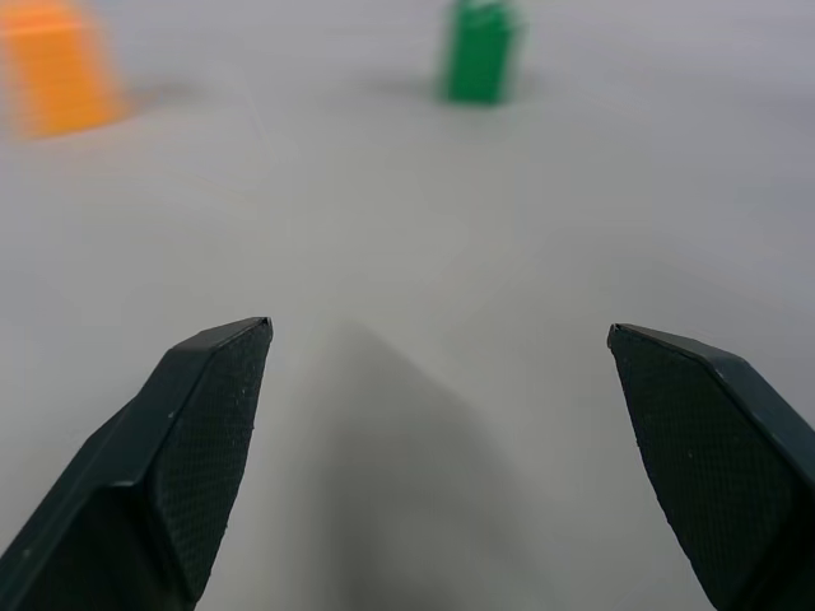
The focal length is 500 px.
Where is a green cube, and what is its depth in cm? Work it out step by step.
Location: (485, 32)
Opposite edges: (450, 46), (512, 55)
Apparent size = √((512 - 450)² + (55 - 46)²) = 63 px
True size ≈ 3.0 cm
Depth = focal length · true size / apparent size = 500 · 3.0 / 63 = 23.8 cm
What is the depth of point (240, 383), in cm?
8.3
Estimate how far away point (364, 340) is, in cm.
13.7
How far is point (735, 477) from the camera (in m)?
0.07
